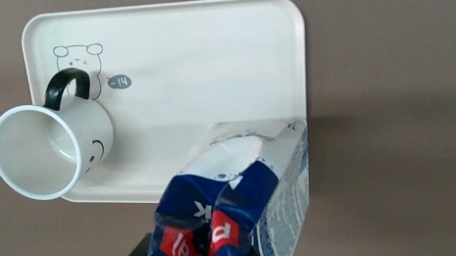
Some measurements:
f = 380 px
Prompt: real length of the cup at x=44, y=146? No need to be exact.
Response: About 5 inches.

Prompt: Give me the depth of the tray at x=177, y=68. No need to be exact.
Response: It's roughly 16 inches from the lens.

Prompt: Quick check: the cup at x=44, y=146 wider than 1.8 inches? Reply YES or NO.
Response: YES

